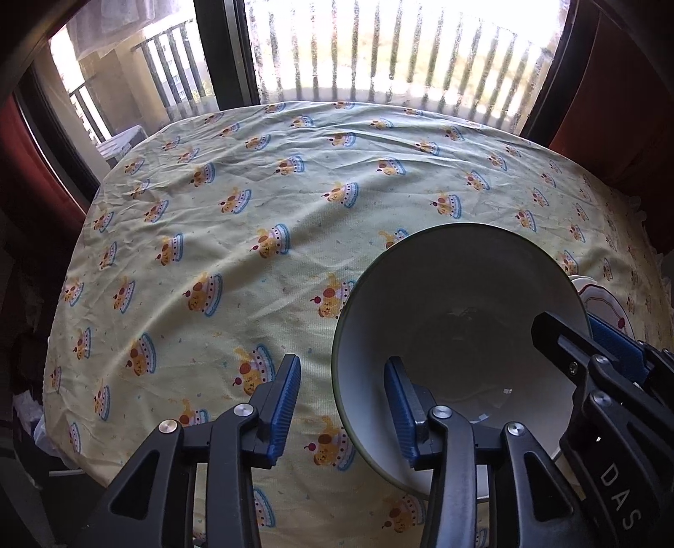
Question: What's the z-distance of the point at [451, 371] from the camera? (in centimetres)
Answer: It's about 13.2 centimetres away.

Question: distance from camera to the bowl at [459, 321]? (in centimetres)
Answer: 13.3 centimetres.

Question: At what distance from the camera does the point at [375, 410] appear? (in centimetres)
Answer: It's 10.5 centimetres away.

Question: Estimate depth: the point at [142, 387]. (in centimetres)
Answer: It's about 17.4 centimetres away.

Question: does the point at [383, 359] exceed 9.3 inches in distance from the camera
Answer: no

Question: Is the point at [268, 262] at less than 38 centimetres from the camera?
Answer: yes

